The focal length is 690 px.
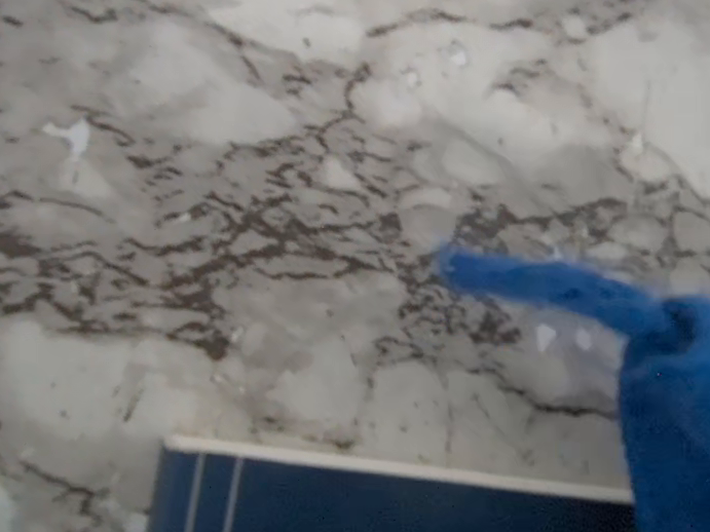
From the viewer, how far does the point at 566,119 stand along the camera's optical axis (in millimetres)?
138

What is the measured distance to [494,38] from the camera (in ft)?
0.43

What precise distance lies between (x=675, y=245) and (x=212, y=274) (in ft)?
0.32

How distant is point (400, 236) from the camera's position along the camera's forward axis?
0.12 metres

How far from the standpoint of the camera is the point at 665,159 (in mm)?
148

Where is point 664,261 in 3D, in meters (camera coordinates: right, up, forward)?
(0.063, 0.002, 0.147)

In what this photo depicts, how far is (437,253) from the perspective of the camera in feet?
0.41

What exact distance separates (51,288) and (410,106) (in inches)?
2.62

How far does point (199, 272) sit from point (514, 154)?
0.06m

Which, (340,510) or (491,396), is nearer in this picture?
(340,510)

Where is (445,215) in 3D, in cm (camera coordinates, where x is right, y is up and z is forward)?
(1.6, 0.9, 12.7)

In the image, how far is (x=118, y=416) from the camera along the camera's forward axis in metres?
0.10

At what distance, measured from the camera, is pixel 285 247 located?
0.374 feet

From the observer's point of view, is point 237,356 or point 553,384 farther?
point 553,384

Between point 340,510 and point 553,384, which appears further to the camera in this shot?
point 553,384

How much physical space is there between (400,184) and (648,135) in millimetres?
59

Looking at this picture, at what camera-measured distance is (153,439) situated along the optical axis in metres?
0.11

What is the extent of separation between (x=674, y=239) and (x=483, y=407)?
2.17 inches

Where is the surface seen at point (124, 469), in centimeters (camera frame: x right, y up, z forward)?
(-3.4, -2.8, 10.4)

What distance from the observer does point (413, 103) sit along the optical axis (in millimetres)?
124
